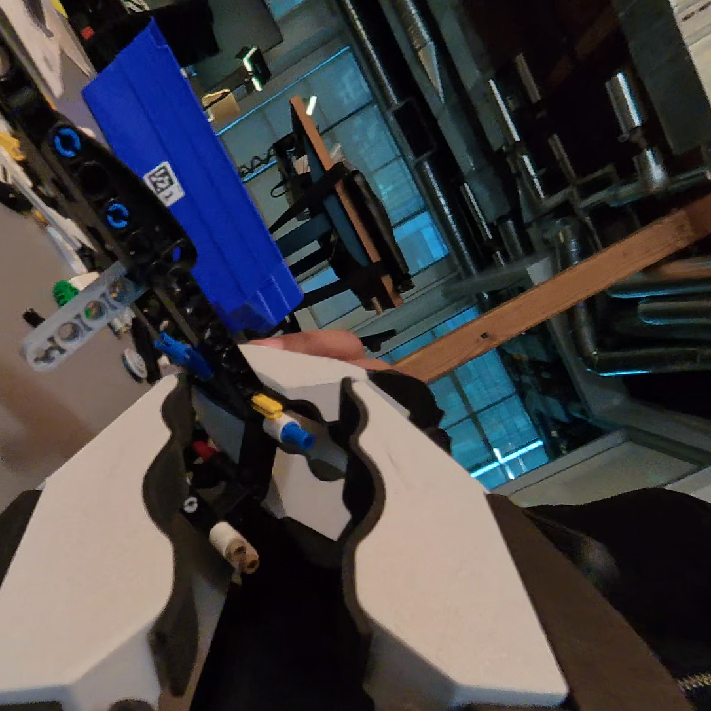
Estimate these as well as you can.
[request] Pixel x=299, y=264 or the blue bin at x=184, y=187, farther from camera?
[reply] pixel x=299, y=264
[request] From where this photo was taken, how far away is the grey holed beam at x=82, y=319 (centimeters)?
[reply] 13.4
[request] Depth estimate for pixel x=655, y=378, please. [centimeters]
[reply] 436.7
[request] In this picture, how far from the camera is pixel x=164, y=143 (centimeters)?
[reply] 55.2
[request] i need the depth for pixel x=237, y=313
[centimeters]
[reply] 56.5
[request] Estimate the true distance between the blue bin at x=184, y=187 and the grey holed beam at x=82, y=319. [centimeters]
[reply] 45.7
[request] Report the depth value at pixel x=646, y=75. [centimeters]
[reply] 283.7
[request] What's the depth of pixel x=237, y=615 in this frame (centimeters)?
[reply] 24.4
